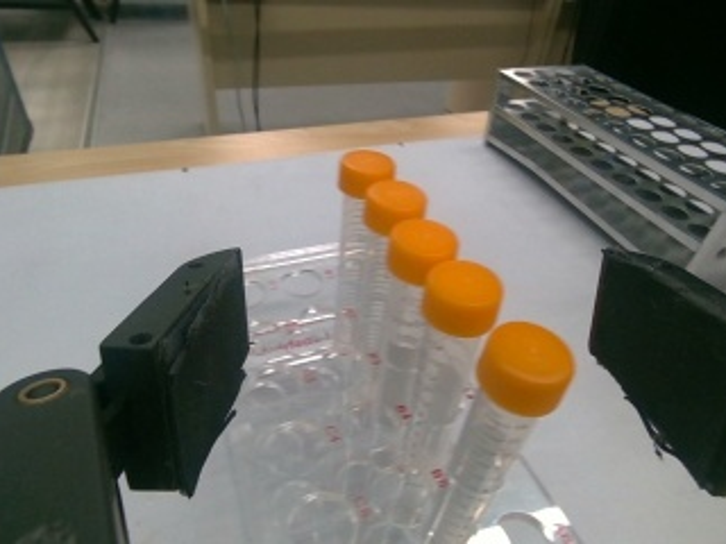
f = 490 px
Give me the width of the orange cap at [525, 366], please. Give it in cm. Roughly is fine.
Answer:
Approximately 2 centimetres.
